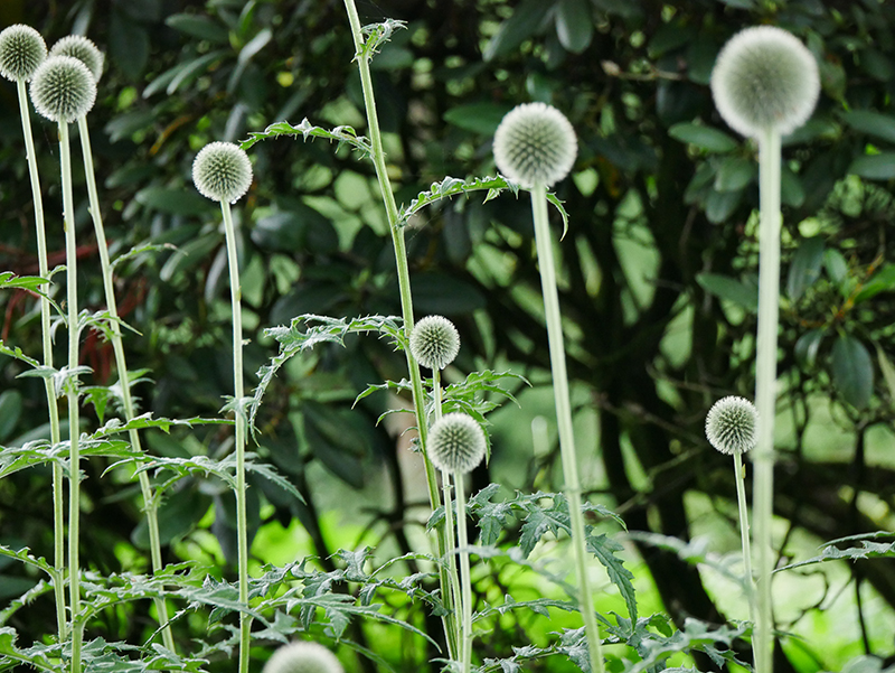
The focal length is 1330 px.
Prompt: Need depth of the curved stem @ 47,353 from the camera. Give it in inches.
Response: 36.5 in

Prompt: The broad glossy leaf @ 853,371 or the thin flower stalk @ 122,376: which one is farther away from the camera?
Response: the broad glossy leaf

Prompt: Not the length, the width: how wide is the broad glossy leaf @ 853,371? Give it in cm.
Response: 4.1 cm

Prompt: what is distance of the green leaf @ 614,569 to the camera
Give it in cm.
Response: 83.9 cm

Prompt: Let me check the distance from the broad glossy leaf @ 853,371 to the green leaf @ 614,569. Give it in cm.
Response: 56.9 cm

